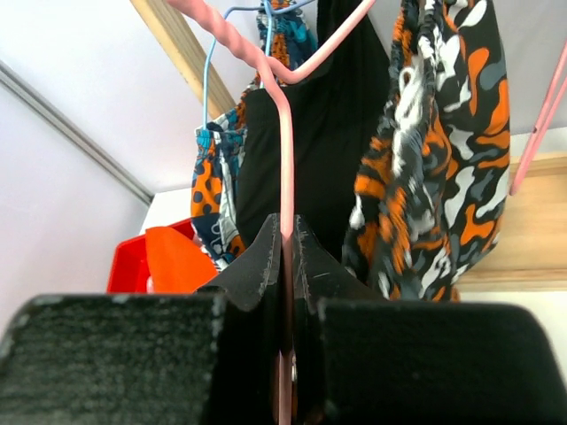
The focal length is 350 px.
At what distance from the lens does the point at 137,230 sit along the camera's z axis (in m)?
0.990

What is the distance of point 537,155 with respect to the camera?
59.5 cm

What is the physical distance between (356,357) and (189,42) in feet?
1.398

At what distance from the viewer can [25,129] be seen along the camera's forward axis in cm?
73.8

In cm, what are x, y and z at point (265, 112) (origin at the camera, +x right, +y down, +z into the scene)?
(-2.8, -8.1, 34.7)

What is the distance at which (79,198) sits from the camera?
833mm

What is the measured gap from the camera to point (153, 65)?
2.157 ft

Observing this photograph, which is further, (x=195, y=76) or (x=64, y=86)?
(x=64, y=86)

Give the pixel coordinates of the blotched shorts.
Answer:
(442, 133)

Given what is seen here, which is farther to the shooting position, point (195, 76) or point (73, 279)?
point (73, 279)

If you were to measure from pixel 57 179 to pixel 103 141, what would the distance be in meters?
0.137

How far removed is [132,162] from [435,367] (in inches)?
38.39

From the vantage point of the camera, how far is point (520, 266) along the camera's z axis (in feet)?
1.886

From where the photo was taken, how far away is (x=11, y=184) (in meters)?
0.697

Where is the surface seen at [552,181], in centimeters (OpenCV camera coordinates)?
(44.8, -2.1, 61.0)

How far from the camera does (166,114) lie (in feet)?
2.474

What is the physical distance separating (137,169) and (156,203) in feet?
0.463

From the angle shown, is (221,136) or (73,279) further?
(73,279)
